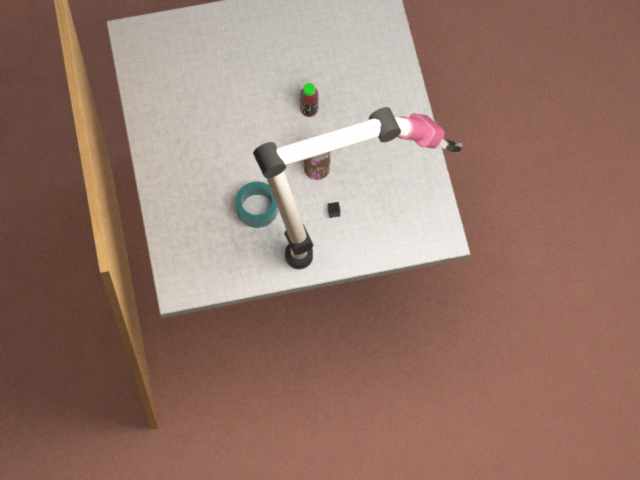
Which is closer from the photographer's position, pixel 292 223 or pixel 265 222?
pixel 292 223

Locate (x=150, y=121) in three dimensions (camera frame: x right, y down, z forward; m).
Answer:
(-0.433, -0.303, 4.032)

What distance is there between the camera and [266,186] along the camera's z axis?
3911mm

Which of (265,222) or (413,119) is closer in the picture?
(413,119)

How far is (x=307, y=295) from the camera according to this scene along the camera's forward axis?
4807 millimetres

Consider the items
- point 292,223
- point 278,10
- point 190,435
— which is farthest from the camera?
point 190,435

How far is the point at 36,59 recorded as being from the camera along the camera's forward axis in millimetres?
5119

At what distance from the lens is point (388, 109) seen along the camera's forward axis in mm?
3393

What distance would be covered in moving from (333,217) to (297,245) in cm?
20.8

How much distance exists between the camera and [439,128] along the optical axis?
3514 mm

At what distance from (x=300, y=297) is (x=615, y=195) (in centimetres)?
104.4

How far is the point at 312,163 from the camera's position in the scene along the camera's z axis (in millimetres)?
3884

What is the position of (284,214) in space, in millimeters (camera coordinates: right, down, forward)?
(-80, -58, 3573)

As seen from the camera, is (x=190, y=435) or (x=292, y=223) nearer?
(x=292, y=223)

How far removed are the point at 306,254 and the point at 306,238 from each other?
97 mm

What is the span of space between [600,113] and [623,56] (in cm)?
22.7

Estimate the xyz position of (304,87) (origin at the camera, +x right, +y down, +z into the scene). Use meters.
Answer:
(-0.039, -0.381, 3.947)

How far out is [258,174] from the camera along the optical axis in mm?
3976

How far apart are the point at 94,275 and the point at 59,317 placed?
0.553 feet

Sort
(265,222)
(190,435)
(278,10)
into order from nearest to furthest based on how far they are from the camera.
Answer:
(265,222)
(278,10)
(190,435)

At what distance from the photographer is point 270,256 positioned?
3.89 metres

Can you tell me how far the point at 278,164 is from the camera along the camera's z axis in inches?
129.61

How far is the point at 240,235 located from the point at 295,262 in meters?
0.17
